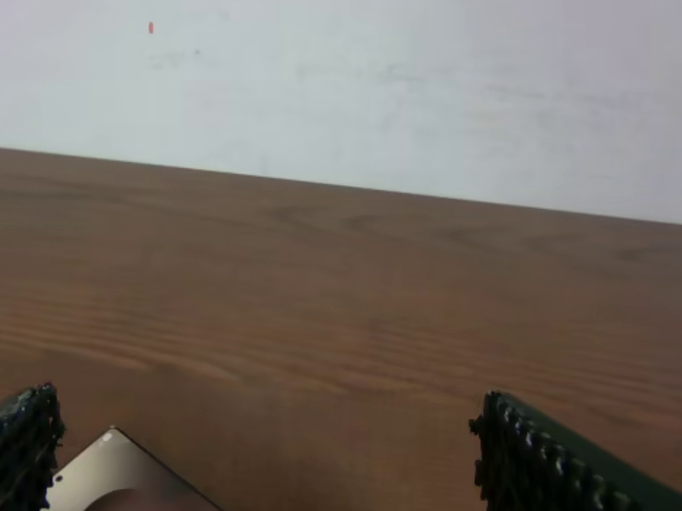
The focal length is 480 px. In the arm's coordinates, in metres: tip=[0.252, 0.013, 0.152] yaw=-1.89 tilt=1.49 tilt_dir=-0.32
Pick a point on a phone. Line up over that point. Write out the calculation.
Phone: pixel (121, 473)
Where the gripper would land: below the picture
Gap right in the picture ~ -0.068 m
Gap up in the picture ~ 0.085 m
Picture right, in the arm's axes = (cos(yaw), sin(yaw)) = (cos(-1.89), sin(-1.89)) = (-0.314, -0.949)
Picture up, in the arm's axes = (-sin(yaw), cos(yaw)) = (0.949, -0.314)
Move = gap right * picture right + gap up * picture up = -0.068 * (-0.314, -0.949) + 0.085 * (0.949, -0.314) = (0.102, 0.038) m
Target = tip + move = (0.252, 0.013) + (0.102, 0.038) = (0.354, 0.051) m
Length of the move = sqrt(0.102**2 + 0.038**2) = 0.109 m
Lined up before the move (within 0.02 m)? 0.109 >= 0.02, so no
